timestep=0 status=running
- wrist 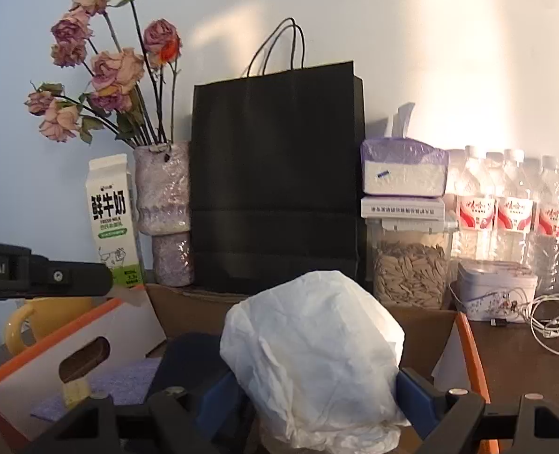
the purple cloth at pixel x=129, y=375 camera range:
22.4 cm
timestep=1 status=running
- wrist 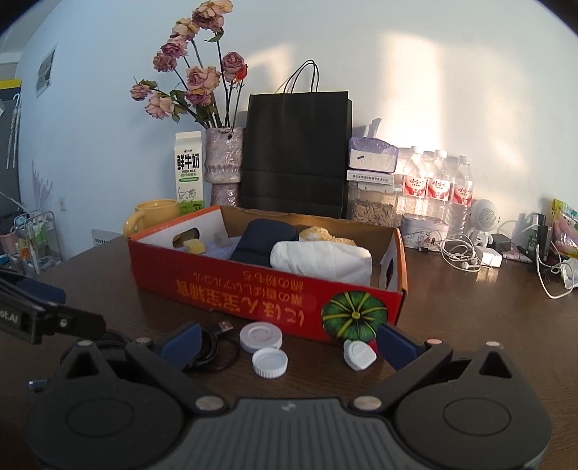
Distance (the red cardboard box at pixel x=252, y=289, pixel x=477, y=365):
21.4 cm
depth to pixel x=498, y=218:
51.1 cm
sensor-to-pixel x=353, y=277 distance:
29.8 cm
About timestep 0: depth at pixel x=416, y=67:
48.1 cm
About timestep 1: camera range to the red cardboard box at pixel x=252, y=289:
25.6 cm
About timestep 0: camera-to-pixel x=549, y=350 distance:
28.5 cm
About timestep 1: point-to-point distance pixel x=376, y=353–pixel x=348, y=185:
43.5 cm
